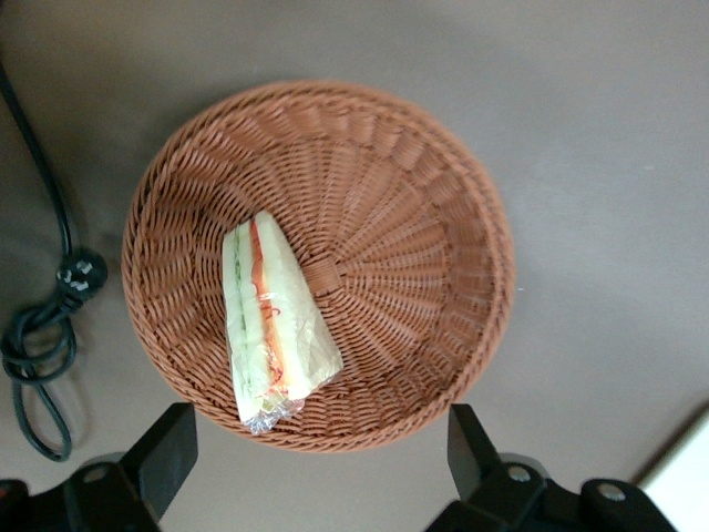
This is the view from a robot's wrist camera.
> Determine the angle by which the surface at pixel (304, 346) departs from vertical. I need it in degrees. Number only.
11
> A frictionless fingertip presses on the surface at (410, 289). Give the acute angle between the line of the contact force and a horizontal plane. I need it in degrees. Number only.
82
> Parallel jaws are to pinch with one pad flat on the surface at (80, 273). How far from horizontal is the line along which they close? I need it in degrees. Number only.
62
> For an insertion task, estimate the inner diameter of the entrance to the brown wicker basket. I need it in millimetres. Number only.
271
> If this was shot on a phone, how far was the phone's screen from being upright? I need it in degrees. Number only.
74
